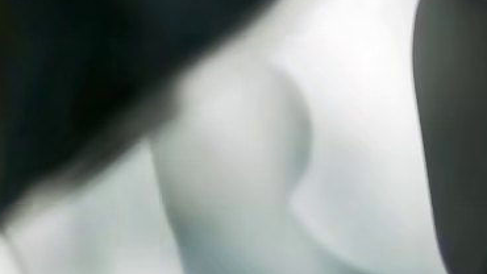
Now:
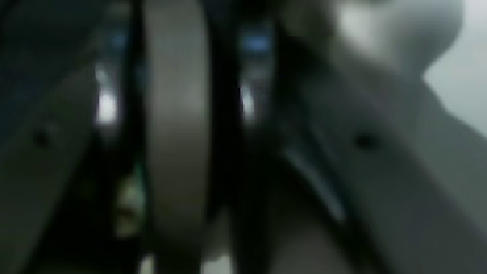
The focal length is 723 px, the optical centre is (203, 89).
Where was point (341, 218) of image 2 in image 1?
on the gripper
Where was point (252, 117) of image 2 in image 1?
on the gripper
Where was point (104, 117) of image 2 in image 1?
on the gripper
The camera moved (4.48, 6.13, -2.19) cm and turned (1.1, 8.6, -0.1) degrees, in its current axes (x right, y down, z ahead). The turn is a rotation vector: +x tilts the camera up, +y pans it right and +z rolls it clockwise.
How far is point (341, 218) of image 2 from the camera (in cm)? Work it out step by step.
Same point in image 1: it moves with the camera, so can't triangulate
Estimated depth ≈ 7.5 cm
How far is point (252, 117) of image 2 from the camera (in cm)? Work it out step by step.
Same point in image 1: it moves with the camera, so can't triangulate
Estimated depth ≈ 9.3 cm
